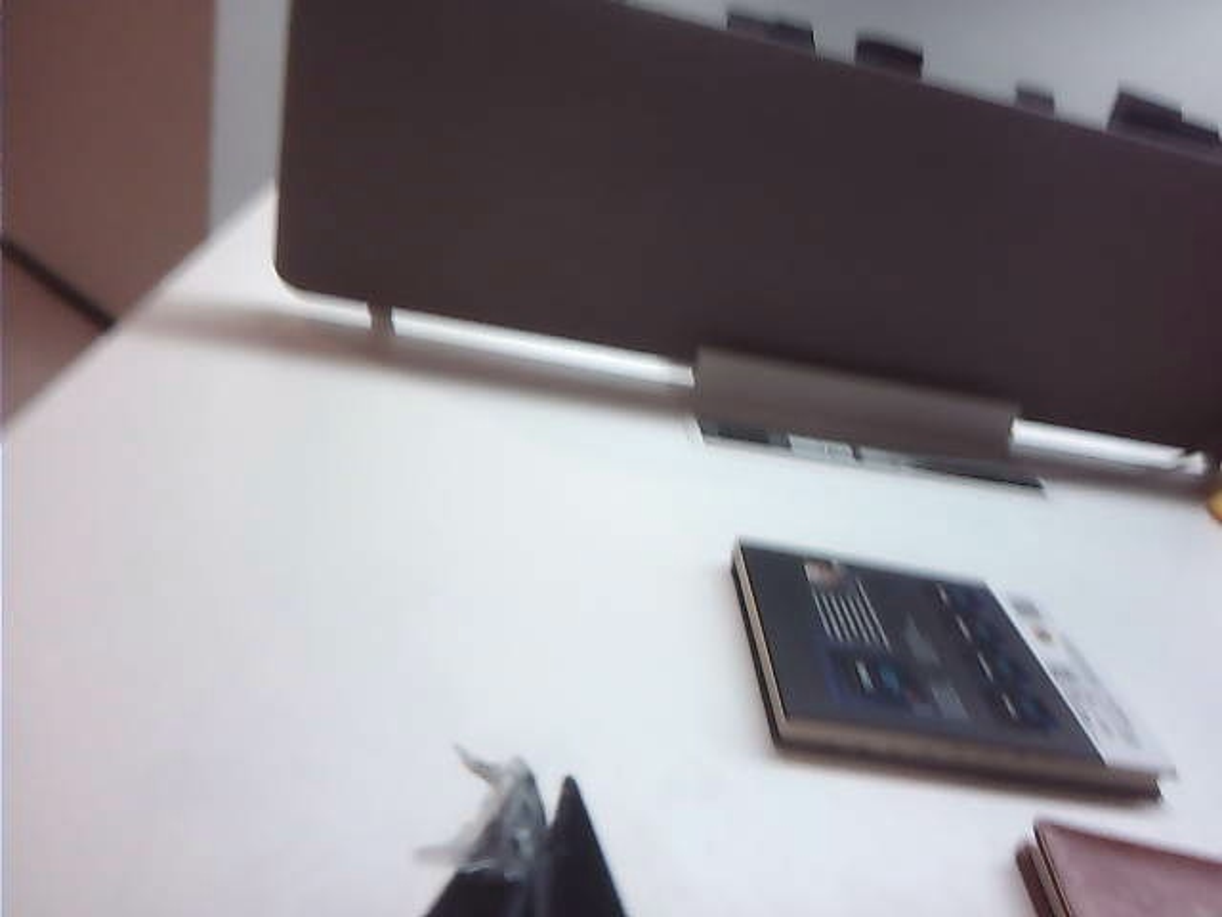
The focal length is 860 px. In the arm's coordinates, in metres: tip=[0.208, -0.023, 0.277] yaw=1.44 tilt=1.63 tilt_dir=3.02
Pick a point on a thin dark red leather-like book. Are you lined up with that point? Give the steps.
Thin dark red leather-like book: pixel (1079, 874)
Spot straight below the gripper: below the image
Offset right in the image ≈ 0.281 m
Offset up in the image ≈ 0.228 m
Image right, in the arm's axes = (cos(yaw), sin(yaw)) = (cos(1.44), sin(1.44)) = (0.130, 0.991)
Image up, in the arm's axes = (-sin(yaw), cos(yaw)) = (-0.991, 0.130)
Move = offset right × image right + offset up × image up = 0.281 × (0.130, 0.991) + 0.228 × (-0.991, 0.130) = (-0.189, 0.308) m
Goal = tip + move = (0.208, -0.023) + (-0.189, 0.308) = (0.019, 0.285) m
Distance to move = √((-0.189)² + 0.308²) = 0.361 m
Lined up (within 0.02 m)? 0.361 ≥ 0.02, so no
